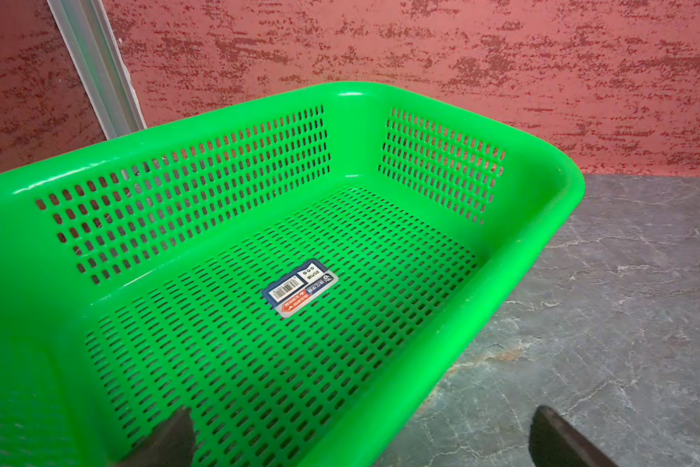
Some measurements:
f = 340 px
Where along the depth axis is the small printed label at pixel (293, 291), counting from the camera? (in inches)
roughly 10.5 in
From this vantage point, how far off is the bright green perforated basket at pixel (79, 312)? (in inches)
roughly 9.5 in
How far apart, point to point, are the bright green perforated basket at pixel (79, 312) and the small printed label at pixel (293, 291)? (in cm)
roughly 15.0 cm
